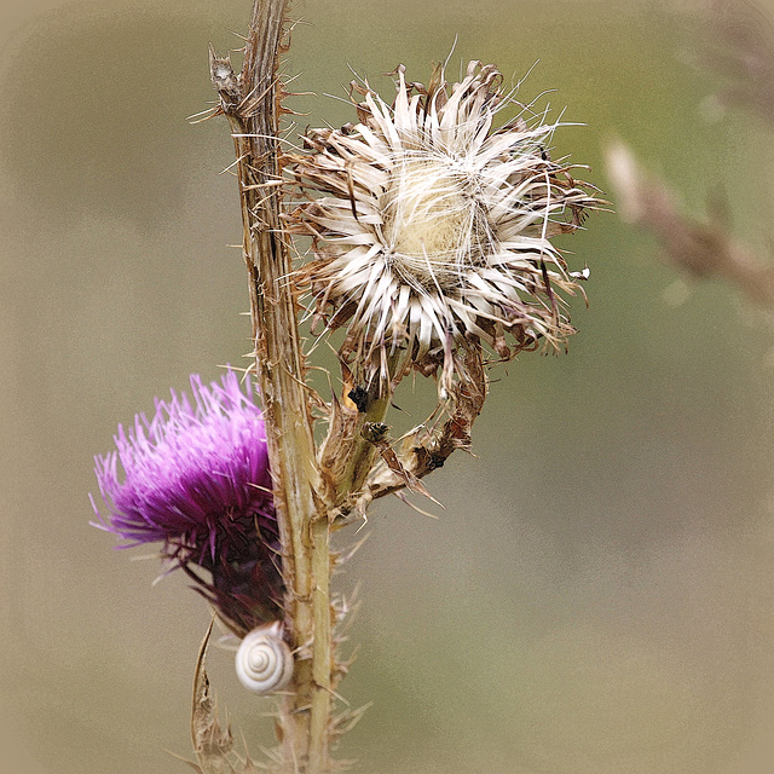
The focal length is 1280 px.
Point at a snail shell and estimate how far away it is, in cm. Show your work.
Location: (264, 659)
Endpoints: (261, 693), (267, 624)
Span in pixels = √((267 - 261)² + (693 - 624)²) = 69 px
Actual span ≈ 1.0 cm
Depth = focal length × actual span / span in pixels = 1280 × 1.0 / 69 = 18.6 cm
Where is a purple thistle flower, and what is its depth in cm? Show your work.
Location: (201, 497)
Endpoints: (162, 400), (254, 625)
Span in pixels = √((254 - 162)² + (625 - 400)²) = 243 px
Actual span ≈ 4.1 cm
Depth = focal length × actual span / span in pixels = 1280 × 4.1 / 243 = 21.6 cm
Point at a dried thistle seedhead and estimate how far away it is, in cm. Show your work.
Location: (435, 229)
Endpoints: (435, 69), (443, 396)
Span in pixels = √((443 - 435)² + (396 - 69)²) = 327 px
Actual span ≈ 4.6 cm
Depth = focal length × actual span / span in pixels = 1280 × 4.6 / 327 = 18.0 cm
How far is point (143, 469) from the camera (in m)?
0.219
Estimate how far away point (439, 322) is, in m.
0.180
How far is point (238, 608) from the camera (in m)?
0.208
